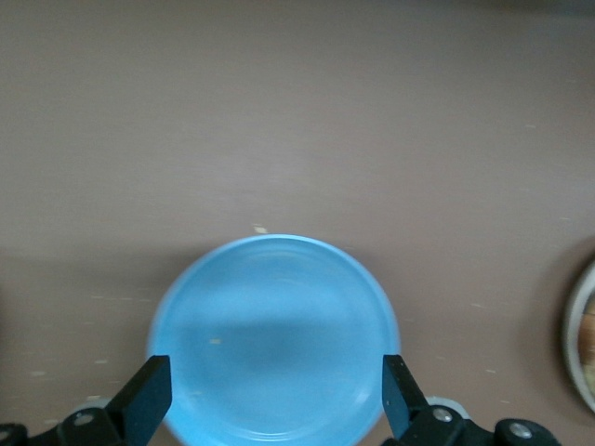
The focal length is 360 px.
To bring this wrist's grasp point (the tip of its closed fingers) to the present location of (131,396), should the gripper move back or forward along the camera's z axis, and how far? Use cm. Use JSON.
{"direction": "back", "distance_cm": 4.8}

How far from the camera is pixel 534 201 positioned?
0.347 metres

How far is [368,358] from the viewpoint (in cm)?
31.3

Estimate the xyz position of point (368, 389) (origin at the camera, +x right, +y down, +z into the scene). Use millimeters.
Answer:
(59, 141, 311)

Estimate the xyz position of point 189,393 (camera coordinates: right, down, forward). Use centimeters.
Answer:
(-9.3, 13.8, 29.7)

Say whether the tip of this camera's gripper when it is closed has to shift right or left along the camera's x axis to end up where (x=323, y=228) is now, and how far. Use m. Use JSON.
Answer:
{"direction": "right", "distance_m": 0.030}

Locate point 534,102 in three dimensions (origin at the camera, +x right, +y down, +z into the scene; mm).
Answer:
(224, -120, 343)

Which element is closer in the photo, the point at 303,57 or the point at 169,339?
the point at 169,339

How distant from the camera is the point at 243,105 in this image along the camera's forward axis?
30.7 centimetres

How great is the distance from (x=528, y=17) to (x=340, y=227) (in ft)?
0.885

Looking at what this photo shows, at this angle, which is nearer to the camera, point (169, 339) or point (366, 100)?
point (169, 339)

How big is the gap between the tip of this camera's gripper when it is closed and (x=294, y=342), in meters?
0.153

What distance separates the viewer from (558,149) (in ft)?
1.142

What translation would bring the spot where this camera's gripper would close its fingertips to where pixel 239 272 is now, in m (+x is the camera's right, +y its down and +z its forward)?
(-0.041, -0.024, 0.135)

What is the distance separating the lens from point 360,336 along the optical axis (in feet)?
1.029

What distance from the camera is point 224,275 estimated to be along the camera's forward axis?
0.295m

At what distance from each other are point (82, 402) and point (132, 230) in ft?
0.490

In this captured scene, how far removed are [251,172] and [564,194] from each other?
0.305 meters

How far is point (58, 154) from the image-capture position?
28.8 centimetres

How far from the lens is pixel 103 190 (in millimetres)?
294

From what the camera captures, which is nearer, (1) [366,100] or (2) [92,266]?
(2) [92,266]

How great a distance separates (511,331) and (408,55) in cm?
28.0

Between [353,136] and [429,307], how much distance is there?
0.173 meters

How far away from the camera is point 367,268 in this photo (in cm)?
32.6

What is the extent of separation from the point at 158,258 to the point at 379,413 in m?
0.227
